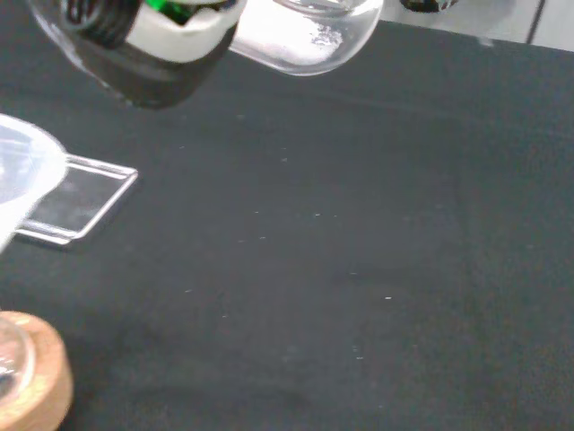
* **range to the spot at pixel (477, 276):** 423 millimeters
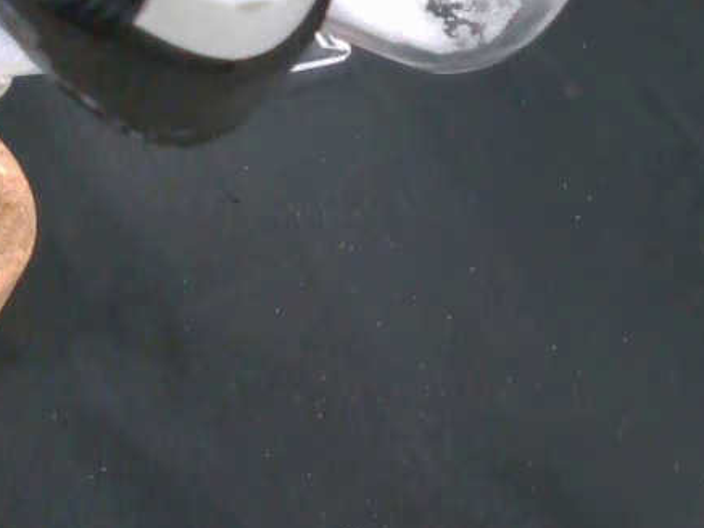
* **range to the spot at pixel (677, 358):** 474 millimeters
